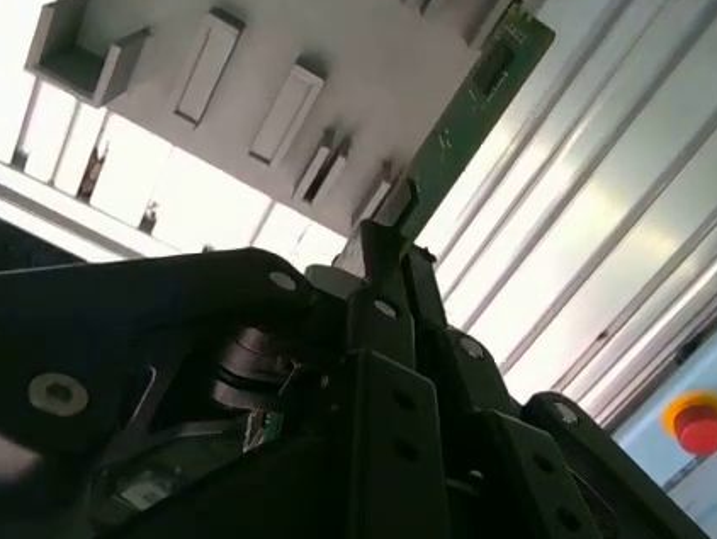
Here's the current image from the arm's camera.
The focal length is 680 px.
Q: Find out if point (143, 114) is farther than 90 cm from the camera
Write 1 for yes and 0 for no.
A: 0
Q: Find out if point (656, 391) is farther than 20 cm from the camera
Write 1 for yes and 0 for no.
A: 1
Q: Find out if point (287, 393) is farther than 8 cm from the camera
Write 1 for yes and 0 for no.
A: 1
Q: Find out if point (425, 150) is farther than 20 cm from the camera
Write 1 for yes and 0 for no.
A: 0
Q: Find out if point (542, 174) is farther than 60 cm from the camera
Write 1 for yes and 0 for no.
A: 0
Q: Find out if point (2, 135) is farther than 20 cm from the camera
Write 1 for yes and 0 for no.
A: 1
